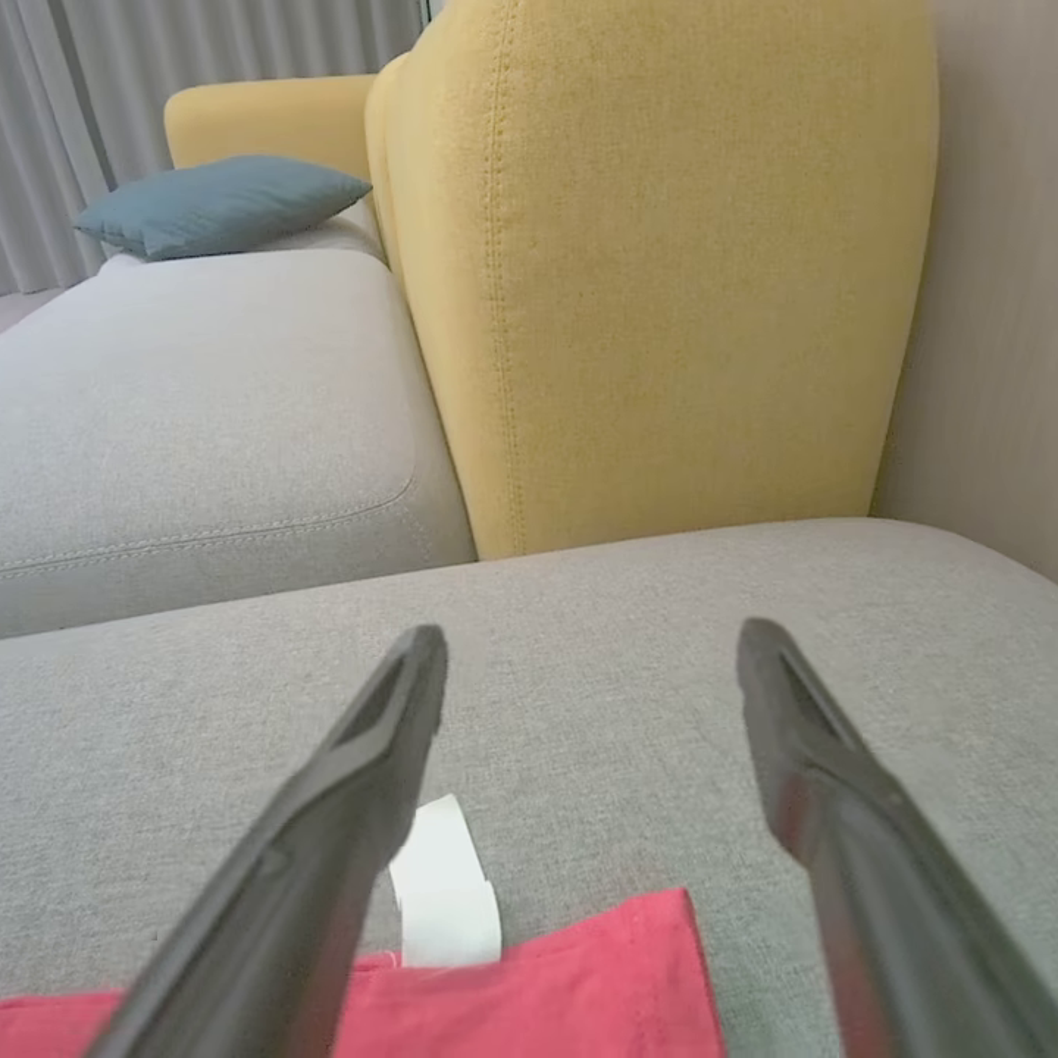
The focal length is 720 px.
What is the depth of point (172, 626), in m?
0.35
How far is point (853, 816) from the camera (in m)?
0.08
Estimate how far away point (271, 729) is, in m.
0.27
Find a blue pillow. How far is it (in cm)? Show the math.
Location: (199, 210)
Edge pixels: (92, 235), (356, 178)
Size in pixels = sqrt((356 - 92)^2 + (235 - 178)^2) = 270 px
Real size: about 55.1 cm
Distance = focal length * real size / size in pixels = 720 * 55.1 / 270 = 146.9 cm
